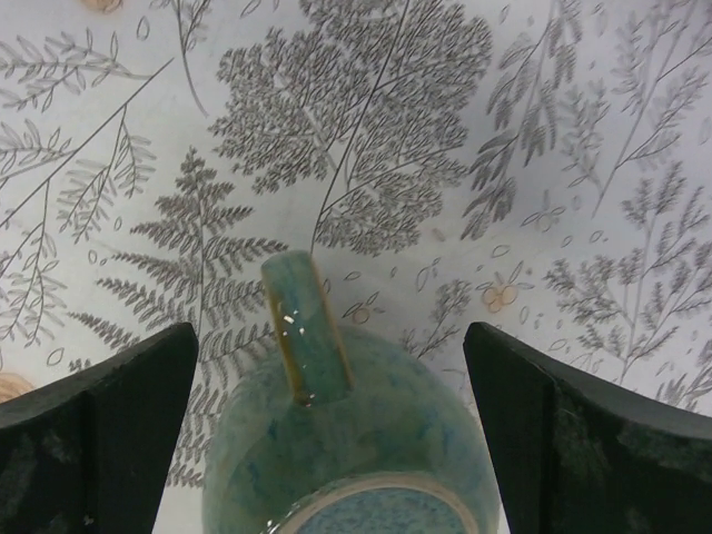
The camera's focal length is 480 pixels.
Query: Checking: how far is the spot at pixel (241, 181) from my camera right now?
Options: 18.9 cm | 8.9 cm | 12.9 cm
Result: 18.9 cm
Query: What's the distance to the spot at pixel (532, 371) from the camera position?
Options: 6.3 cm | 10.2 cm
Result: 10.2 cm
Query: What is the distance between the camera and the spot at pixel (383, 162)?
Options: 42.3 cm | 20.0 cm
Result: 20.0 cm
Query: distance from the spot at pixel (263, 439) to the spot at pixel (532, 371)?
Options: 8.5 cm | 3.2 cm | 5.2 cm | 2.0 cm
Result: 8.5 cm
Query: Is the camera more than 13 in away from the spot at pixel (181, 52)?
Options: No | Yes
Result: No
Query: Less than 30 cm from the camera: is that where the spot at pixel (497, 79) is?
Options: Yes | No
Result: Yes
